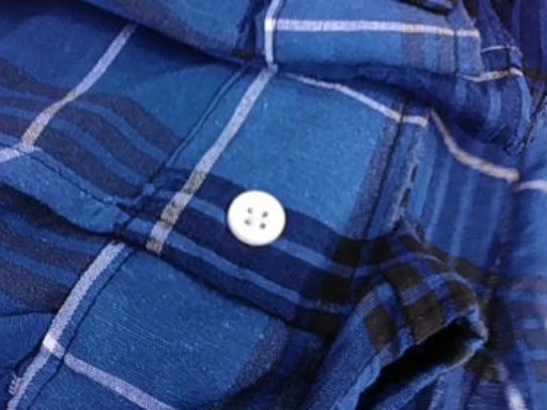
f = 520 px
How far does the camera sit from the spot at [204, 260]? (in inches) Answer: 4.3 inches
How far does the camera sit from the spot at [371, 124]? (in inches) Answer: 5.1 inches
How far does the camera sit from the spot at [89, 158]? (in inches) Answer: 4.3 inches
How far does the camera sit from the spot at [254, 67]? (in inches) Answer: 5.0 inches
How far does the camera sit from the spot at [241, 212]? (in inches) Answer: 4.5 inches
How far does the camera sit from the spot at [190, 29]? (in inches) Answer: 4.8 inches
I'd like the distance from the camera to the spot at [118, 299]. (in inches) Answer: 4.0 inches
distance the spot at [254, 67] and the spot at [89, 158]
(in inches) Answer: 1.9 inches
